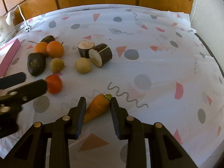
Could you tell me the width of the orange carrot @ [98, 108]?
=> Around 0.8 in.
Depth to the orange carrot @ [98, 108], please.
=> Around 4.3 in.
